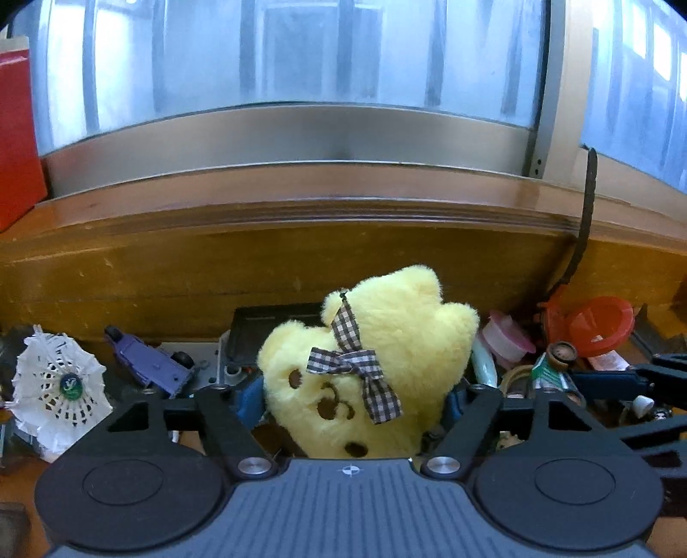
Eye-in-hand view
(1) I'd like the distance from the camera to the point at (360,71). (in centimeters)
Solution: 32.4 centimeters
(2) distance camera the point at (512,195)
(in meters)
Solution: 0.225 meters
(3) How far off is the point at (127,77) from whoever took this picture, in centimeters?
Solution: 26.8 centimeters
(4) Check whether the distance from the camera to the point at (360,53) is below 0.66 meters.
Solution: yes
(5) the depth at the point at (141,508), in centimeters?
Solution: 4.0 centimeters
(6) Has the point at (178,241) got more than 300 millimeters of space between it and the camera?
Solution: no
